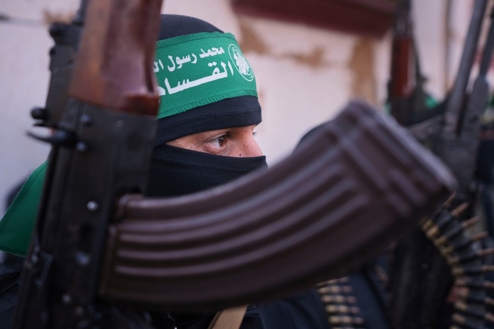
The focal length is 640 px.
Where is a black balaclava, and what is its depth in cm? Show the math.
Position in the image: (194, 121)
Endpoints: (196, 191), (201, 20)
Size in the image = √((201 − 196)² + (191 − 20)²) = 171 px
Physical size ≈ 21.2 cm
Distance from the camera = focal length × physical size ÷ size in the image = 640 × 21.2 ÷ 171 = 79.3 cm
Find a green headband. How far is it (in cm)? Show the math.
Position in the image: (200, 71)
Endpoints: (157, 78), (248, 63)
Size in the image = √((248 − 157)² + (78 − 63)²) = 92 px
Physical size ≈ 11.9 cm
Distance from the camera = focal length × physical size ÷ size in the image = 640 × 11.9 ÷ 92 = 82.8 cm
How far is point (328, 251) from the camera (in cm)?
53.6
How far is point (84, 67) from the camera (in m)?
0.599
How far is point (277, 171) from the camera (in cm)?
55.4
